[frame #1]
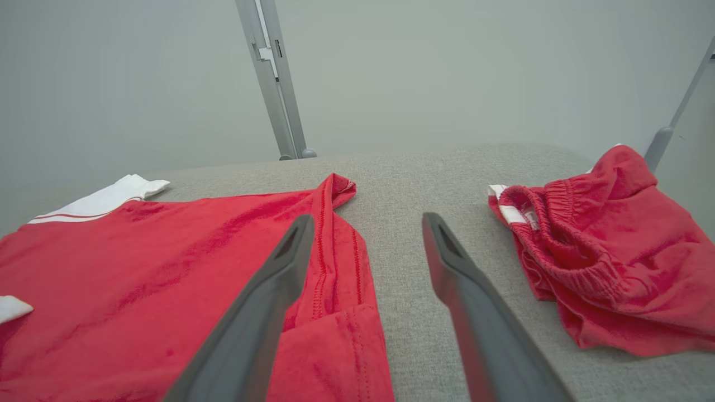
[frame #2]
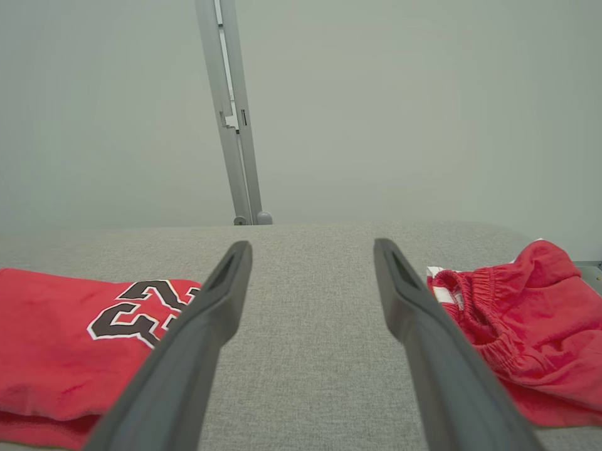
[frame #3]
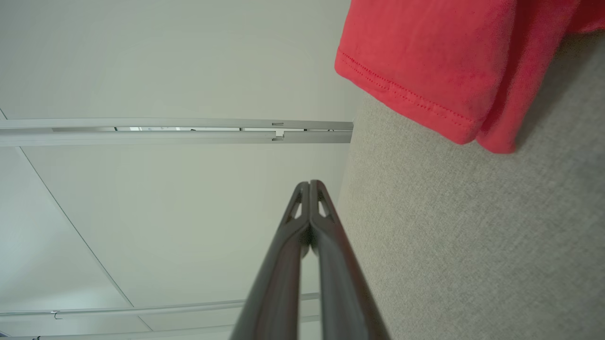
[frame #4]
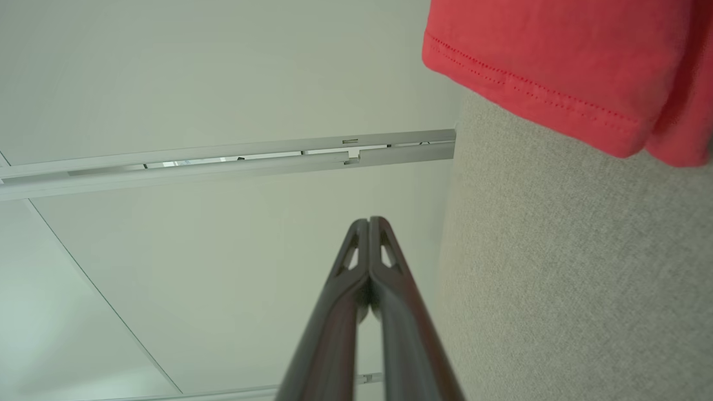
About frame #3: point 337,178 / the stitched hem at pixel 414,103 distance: 28 inches
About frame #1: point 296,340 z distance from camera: 6 inches
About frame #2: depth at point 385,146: 28 inches
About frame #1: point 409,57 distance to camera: 24 inches
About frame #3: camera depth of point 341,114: 29 inches
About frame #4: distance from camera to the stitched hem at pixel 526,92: 6 inches
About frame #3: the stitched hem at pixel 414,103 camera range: 6 inches
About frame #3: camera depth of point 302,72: 25 inches
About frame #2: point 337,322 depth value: 12 inches
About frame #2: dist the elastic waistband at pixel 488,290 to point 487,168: 22 inches
